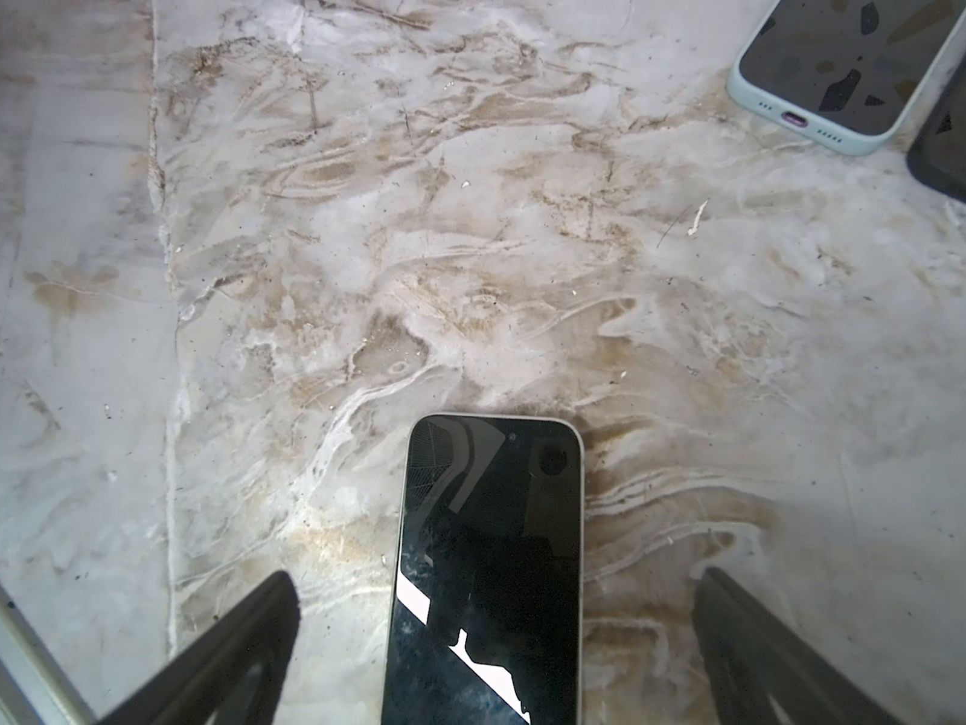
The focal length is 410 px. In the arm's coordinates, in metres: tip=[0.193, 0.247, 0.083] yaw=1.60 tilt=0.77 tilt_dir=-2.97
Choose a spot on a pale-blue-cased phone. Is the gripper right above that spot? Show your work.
Pale-blue-cased phone: at (835, 68)
Spot straight below the gripper: (516, 553)
Gap right in the image: about 0.149 m
Gap up in the image: about 0.190 m
Image right, in the arm's axes = (cos(yaw), sin(yaw)) = (cos(1.60), sin(1.60)) = (-0.029, 1.000)
Image up, in the arm's axes = (-sin(yaw), cos(yaw)) = (-1.000, -0.029)
Move = gap right * image right + gap up * image up = 0.149 * (-0.029, 1.000) + 0.190 * (-1.000, -0.029) = (-0.194, 0.143) m
New position = tip + move = (0.193, 0.247) + (-0.194, 0.143) = (-0.001, 0.390) m
Distance to move = sqrt((-0.194)^2 + 0.143^2) = 0.241 m
Lined up (within 0.02 m)? 0.241 >= 0.02, so no
